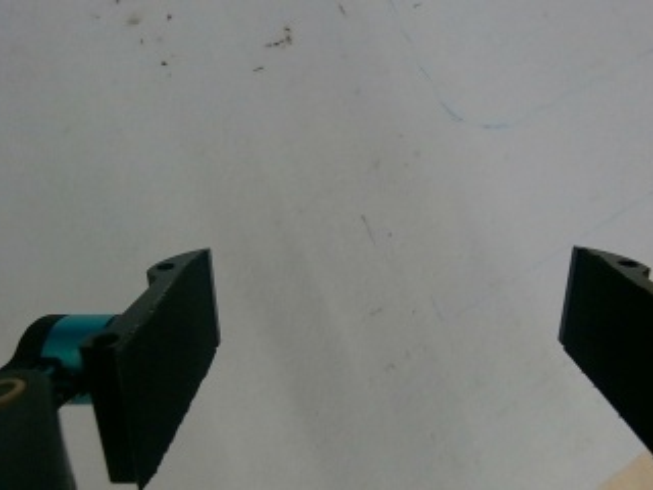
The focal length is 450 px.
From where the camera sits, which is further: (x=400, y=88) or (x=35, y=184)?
(x=400, y=88)

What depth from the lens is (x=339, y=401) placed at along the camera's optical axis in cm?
20.9

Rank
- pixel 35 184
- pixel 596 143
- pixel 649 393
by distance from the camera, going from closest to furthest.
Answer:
pixel 649 393, pixel 35 184, pixel 596 143

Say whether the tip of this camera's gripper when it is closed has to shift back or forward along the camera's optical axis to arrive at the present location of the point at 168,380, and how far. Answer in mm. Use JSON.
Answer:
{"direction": "back", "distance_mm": 36}

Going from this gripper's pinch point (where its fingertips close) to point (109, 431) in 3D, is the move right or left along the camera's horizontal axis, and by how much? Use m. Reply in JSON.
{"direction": "left", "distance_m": 0.044}

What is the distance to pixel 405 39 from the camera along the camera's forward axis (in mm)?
222

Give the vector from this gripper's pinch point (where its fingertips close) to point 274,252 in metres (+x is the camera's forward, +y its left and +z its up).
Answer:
(0.094, 0.037, 0.003)

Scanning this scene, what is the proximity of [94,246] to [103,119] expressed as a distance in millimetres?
55

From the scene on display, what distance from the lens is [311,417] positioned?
0.21 metres

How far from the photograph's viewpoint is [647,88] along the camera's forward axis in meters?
0.25

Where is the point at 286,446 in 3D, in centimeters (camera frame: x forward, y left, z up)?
(20.4, 1.8, -9.2)

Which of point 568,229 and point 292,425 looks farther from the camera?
point 568,229

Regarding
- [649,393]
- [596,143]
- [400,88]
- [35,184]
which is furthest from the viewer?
[596,143]

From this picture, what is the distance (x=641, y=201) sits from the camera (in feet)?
0.81

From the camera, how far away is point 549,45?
23.7 cm

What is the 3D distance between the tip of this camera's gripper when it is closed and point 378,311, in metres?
0.11

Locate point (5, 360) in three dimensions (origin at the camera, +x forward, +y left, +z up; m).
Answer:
(0.185, 0.131, -0.047)

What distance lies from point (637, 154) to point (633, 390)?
0.22 metres

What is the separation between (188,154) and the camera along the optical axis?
201 millimetres

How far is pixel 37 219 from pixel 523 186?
23.0 centimetres

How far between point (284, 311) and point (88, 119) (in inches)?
4.71

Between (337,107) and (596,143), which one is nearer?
(337,107)

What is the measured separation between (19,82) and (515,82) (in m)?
0.23

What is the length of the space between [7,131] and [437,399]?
0.746 ft

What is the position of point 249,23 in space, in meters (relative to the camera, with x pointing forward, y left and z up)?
(0.208, 0.036, 0.104)

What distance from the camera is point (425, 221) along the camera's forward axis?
0.22 meters

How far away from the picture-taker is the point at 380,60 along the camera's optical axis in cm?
21.9
